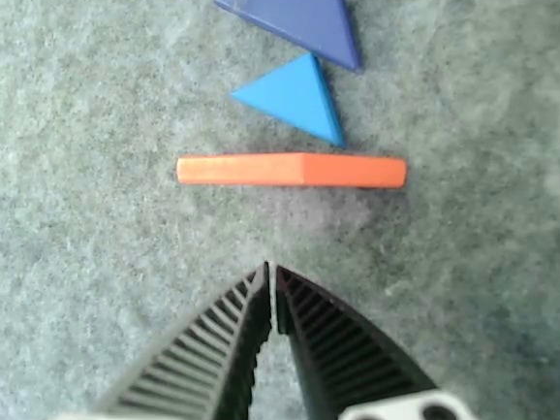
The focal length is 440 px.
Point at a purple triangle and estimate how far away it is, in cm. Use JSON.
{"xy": [295, 11], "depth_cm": 16.6}
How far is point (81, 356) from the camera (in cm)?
21.0
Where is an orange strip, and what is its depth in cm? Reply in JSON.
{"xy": [292, 171], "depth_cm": 13.7}
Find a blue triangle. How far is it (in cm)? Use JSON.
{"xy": [292, 95], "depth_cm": 16.6}
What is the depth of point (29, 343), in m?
0.222
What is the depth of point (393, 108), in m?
0.161
